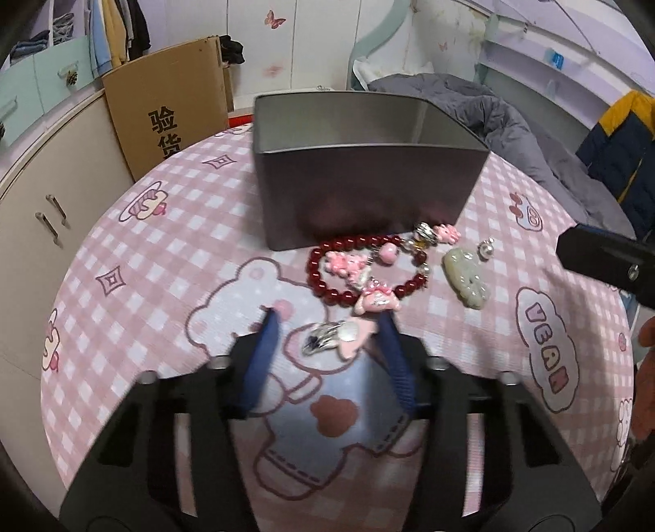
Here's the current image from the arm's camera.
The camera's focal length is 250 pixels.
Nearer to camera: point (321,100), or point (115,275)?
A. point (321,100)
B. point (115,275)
B. point (115,275)
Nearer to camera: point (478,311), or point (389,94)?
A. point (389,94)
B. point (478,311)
B. point (478,311)
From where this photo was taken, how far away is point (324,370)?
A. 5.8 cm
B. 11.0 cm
B. 11.0 cm
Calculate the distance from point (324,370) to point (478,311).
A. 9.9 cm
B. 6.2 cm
A. 9.9 cm
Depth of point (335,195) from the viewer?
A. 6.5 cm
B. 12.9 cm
B. 12.9 cm
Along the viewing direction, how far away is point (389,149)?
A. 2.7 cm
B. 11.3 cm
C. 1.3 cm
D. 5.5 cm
B. 11.3 cm
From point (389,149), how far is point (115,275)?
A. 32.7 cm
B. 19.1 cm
B. 19.1 cm
